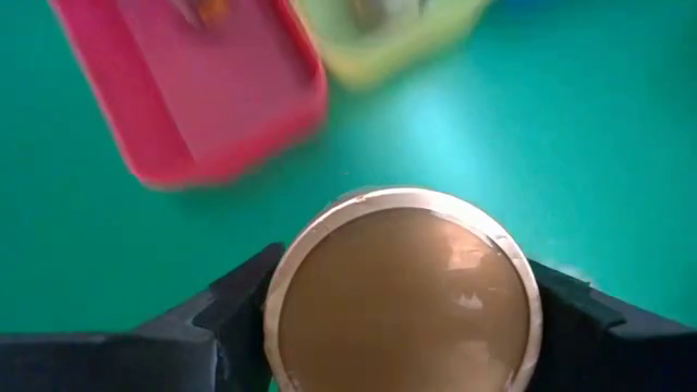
**Quick one: depth of the point at (459,115) (centimetres)? Return JSON.**
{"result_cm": 24.3}

**How much farther from the camera is the point at (232,31) than the jar at (401,294) (centimetres)? Return JSON.**
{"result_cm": 19.0}

**For this photo, is the point at (608,159) or the point at (381,274) closer to the camera? Return JSON.**
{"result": "point at (381,274)"}

